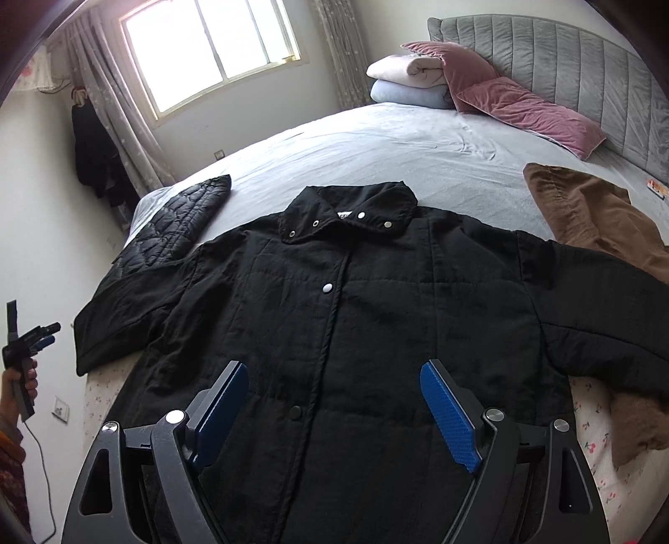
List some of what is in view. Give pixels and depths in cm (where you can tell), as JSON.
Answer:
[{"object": "window", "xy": [213, 50]}, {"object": "bed sheet", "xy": [376, 151], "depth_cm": 69.5}, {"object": "black jacket", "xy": [334, 314], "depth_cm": 32.3}]

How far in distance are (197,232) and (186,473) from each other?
66.6cm

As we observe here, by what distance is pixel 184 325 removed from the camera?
35.0 centimetres

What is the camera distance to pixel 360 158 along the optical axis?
0.673 m

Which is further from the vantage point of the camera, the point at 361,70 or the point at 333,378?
the point at 361,70

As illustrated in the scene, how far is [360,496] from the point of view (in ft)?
0.600

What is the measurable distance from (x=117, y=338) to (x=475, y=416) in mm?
523

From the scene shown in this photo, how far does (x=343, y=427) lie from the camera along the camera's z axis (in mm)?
233

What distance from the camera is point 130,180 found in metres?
1.386

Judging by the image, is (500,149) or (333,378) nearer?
(333,378)

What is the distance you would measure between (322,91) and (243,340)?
2.517 metres

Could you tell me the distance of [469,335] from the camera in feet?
0.845

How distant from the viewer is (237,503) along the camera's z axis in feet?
0.616

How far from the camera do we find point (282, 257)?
0.412m

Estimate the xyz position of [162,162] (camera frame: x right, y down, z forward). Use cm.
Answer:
(-141.2, -104.8, 156.9)

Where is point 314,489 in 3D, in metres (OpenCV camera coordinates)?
(-0.021, 0.190, 0.194)

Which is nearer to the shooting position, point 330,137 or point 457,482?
point 457,482

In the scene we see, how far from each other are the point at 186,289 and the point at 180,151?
6.920ft
